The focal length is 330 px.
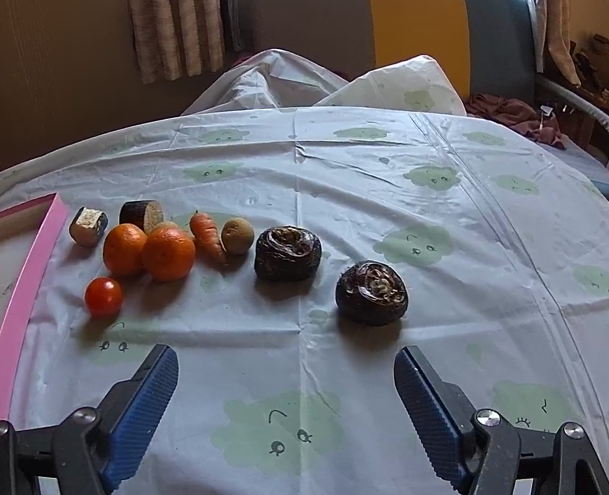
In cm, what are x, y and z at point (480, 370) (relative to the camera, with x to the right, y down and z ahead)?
(10.6, 7.2, 16.7)

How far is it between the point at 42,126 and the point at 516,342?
1776 millimetres

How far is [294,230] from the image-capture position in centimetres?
23.0

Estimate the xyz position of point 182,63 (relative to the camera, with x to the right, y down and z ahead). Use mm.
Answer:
(-395, -617, 927)

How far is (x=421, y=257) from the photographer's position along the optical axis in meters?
0.240

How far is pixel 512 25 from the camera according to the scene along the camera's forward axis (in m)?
0.885

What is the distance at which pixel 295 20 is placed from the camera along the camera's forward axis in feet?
2.796

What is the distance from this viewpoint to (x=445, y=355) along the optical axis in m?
0.178

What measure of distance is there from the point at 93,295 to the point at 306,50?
979 mm

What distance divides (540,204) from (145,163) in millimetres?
468

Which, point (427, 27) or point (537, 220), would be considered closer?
point (537, 220)

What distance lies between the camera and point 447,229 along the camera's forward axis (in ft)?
0.871

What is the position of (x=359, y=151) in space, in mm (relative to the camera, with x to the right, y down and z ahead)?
(64, -110, 368)

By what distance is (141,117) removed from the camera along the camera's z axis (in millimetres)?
1174

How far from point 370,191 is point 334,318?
151 millimetres

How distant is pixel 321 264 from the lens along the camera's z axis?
9.36 inches

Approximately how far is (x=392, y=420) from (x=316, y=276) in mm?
112

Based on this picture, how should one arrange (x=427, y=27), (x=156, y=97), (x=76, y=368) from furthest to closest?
1. (x=156, y=97)
2. (x=427, y=27)
3. (x=76, y=368)

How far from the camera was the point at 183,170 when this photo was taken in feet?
1.164

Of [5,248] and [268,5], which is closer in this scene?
[5,248]

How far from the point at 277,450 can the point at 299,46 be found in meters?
1.053

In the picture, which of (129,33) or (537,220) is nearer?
(537,220)

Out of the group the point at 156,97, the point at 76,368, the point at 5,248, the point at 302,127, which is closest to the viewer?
the point at 76,368
